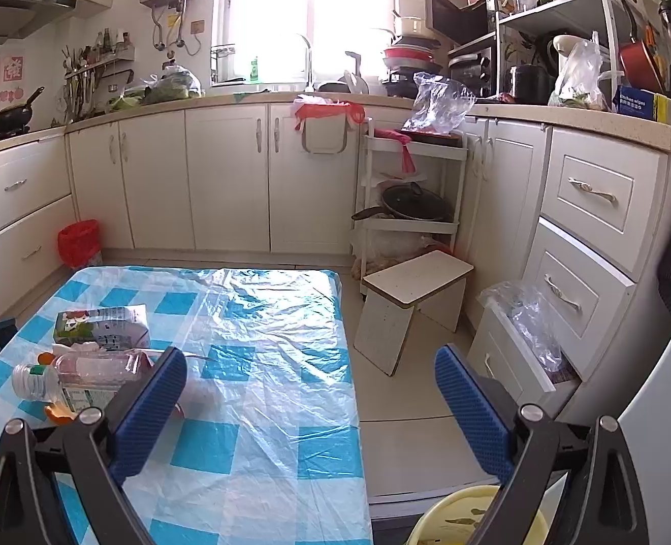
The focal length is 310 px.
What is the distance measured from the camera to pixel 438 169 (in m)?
1.185

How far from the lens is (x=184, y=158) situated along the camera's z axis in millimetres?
1165

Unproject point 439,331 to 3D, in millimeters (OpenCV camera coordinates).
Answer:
(373, 211, 1060)

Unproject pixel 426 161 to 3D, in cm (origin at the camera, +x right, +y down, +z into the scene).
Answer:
(37.3, -44.0, 116.5)

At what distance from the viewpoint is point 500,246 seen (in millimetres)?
809

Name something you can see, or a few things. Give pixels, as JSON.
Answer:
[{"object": "yellow bin", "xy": [457, 537]}]

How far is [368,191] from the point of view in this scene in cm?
107.6

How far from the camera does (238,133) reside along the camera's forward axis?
1.133m

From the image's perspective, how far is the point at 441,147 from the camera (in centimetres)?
93.7

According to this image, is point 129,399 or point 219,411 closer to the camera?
point 129,399

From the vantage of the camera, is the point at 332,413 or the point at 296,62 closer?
the point at 332,413

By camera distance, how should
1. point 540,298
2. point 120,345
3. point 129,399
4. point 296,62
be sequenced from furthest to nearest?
point 296,62
point 540,298
point 120,345
point 129,399

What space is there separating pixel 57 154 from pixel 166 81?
0.691 meters

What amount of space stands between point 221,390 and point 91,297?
310 millimetres

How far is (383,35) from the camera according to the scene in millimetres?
1359

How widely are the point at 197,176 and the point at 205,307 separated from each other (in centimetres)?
100.4

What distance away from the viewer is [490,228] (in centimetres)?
86.2

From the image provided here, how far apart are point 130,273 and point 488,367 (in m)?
0.788
